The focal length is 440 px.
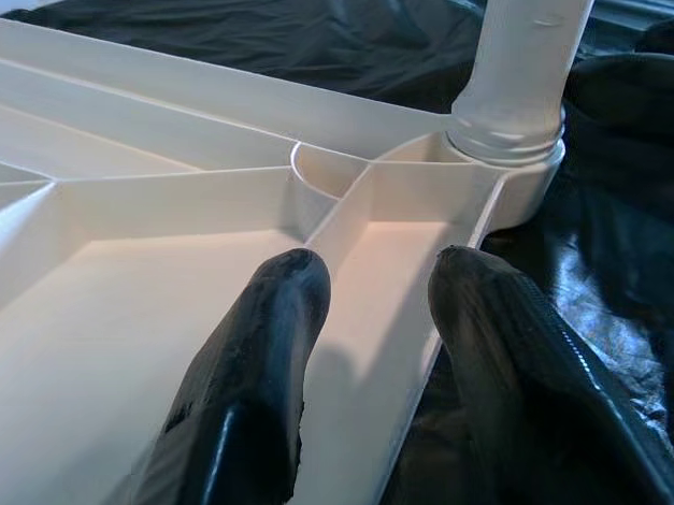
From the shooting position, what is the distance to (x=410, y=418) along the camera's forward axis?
135mm

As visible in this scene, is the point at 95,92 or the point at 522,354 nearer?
the point at 522,354

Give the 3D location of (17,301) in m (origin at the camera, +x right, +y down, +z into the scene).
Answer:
(-0.127, 0.019, 0.176)

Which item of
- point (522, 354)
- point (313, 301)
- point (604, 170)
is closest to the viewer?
point (522, 354)

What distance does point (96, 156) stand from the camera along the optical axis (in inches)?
10.22

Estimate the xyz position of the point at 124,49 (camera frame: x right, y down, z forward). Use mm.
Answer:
(-142, -135, 293)

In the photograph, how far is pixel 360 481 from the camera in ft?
0.396

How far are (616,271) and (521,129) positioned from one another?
0.260ft

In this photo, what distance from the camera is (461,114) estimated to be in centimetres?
21.1

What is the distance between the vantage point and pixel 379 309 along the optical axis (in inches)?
6.74

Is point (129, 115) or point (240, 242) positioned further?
point (129, 115)

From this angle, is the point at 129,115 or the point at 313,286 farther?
the point at 129,115

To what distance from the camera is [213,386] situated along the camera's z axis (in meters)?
0.060

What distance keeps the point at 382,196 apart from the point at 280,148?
0.204ft

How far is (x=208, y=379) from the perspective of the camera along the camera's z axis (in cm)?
6.2

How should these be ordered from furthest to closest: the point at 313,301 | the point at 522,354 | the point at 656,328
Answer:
the point at 656,328
the point at 313,301
the point at 522,354

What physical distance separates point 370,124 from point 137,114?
140 millimetres

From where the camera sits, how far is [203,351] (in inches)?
2.66

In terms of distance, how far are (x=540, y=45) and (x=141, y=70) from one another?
0.246 m

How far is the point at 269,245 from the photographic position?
20.1 cm

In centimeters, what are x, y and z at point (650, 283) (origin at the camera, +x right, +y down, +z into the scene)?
(14.1, 1.4, 19.7)

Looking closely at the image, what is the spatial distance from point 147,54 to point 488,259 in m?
0.282
